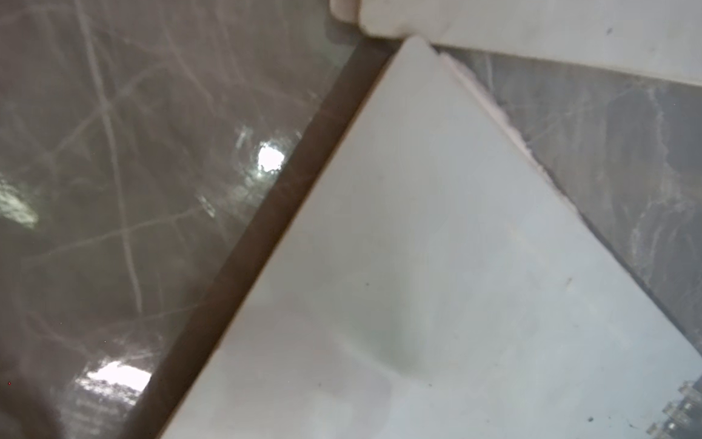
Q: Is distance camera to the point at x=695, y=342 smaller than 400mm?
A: yep
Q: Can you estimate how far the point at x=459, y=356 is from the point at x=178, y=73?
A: roughly 107mm
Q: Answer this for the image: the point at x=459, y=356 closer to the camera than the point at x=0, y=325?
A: nope
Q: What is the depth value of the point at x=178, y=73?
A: I'd say 77mm.
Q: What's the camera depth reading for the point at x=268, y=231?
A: Somewhere near 94mm.
